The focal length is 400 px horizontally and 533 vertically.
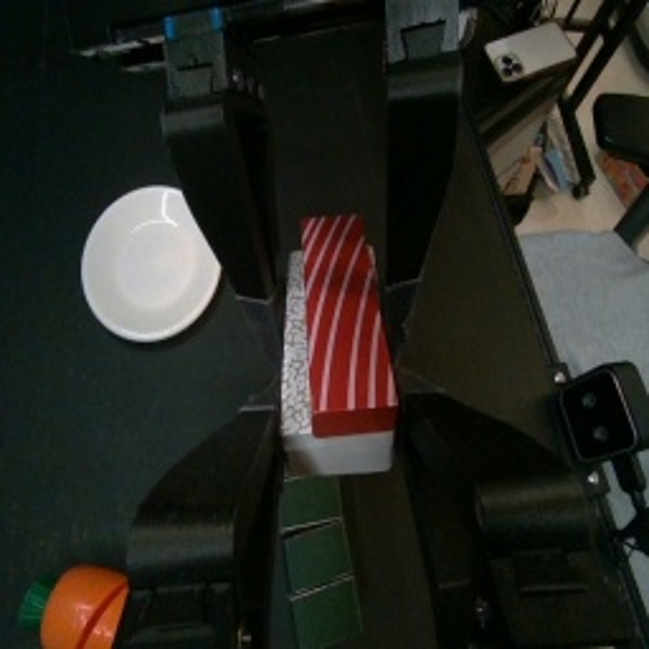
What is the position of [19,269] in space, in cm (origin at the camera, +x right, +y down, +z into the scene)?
(-23.1, -3.2, 29.6)

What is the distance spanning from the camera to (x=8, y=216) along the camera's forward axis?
1.011ft

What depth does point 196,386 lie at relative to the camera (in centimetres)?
28.7

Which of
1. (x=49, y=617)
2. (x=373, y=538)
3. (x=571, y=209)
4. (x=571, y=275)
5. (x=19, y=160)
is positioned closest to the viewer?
(x=49, y=617)

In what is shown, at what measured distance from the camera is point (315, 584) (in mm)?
221

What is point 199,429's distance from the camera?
278 mm

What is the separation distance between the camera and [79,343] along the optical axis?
28.5cm

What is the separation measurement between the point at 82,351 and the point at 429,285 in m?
0.276

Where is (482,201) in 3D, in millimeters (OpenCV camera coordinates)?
(154, -93, 390)

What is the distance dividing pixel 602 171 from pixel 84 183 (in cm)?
223.0

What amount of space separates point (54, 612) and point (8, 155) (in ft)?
0.911

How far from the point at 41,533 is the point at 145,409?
0.080 metres

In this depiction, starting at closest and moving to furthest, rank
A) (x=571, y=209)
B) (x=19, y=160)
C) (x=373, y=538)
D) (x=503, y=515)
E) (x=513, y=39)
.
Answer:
(x=503, y=515)
(x=373, y=538)
(x=19, y=160)
(x=513, y=39)
(x=571, y=209)

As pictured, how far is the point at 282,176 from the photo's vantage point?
36.0 centimetres

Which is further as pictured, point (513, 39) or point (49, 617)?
point (513, 39)

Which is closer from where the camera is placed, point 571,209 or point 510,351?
point 510,351

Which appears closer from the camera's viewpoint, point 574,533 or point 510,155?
point 574,533

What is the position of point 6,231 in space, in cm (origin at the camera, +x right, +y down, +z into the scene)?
(-24.7, -5.5, 30.4)

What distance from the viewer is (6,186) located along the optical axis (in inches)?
12.46

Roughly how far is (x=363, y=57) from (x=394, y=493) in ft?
1.119

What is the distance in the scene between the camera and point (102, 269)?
298mm

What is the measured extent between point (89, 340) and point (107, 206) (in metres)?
0.090

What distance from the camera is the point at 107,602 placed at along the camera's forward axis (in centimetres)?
20.9
